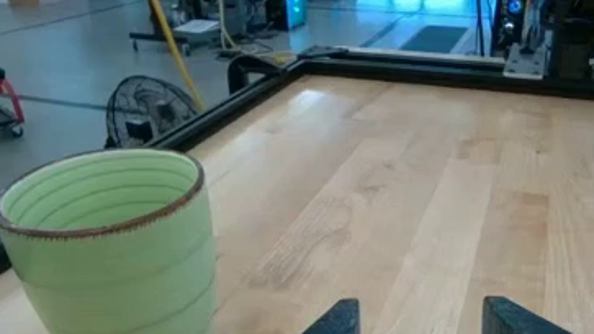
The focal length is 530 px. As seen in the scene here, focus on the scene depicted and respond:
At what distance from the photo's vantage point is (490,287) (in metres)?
0.32

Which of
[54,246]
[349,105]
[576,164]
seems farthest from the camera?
[349,105]

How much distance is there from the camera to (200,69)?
404.7cm

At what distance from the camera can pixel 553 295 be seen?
0.31 m

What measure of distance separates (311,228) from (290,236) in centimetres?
1.9

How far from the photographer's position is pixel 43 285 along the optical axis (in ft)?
0.76

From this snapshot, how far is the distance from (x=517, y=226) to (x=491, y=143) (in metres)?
0.17

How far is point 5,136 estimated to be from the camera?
3144 mm

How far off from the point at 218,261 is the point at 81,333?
5.53 inches

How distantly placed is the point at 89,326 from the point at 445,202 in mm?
289

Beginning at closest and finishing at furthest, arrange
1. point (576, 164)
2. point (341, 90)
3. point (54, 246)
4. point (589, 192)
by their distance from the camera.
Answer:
point (54, 246) < point (589, 192) < point (576, 164) < point (341, 90)

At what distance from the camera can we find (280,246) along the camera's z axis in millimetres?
387

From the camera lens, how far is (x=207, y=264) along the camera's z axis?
0.844ft

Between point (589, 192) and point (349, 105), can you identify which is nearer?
point (589, 192)

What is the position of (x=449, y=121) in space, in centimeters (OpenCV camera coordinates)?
(17.4, -5.1, 59.4)

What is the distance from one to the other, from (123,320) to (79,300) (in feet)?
0.07

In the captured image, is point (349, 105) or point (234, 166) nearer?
point (234, 166)

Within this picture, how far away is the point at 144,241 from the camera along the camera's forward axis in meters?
0.22

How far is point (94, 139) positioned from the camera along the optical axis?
3.01 meters

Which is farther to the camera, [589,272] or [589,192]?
[589,192]

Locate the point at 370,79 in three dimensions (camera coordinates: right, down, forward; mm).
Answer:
(106, -122, 757)

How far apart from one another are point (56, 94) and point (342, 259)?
148.66 inches

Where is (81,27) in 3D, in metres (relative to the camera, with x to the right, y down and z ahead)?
(-2.045, -1.324, 5.579)
